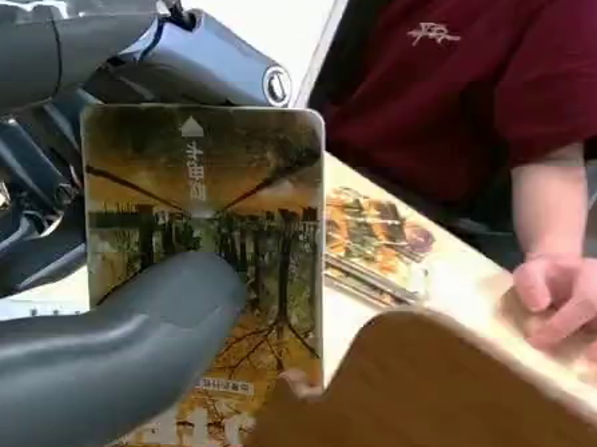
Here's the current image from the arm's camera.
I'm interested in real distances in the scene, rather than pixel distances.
Q1. Please estimate how far pixel [522, 166] lies from pixel [393, 243]. Answer in a sentence.
A1. Between pixel [522, 166] and pixel [393, 243], the distance is 26.5 cm.

Q2. checking depth order, pixel [393, 243] or pixel [562, 47] nearer the camera? Answer in a sentence.
A2. For pixel [393, 243] versus pixel [562, 47], closer to the camera is pixel [393, 243].

Q3. Would you say pixel [522, 166] lies more than 90 cm from where the camera is?
A3. No.

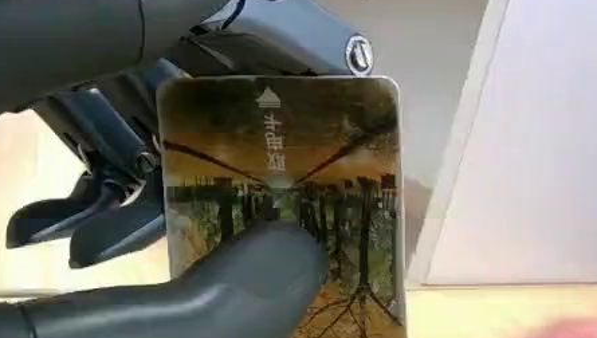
Q4. Please estimate how far pixel [476, 191] lies from pixel [581, 293]. Answer in a sentence.
A4. Between pixel [476, 191] and pixel [581, 293], the distance is 13.8 cm.

Q5. Would you say pixel [442, 314] lies more than 80 cm from where the camera is?
A5. No.

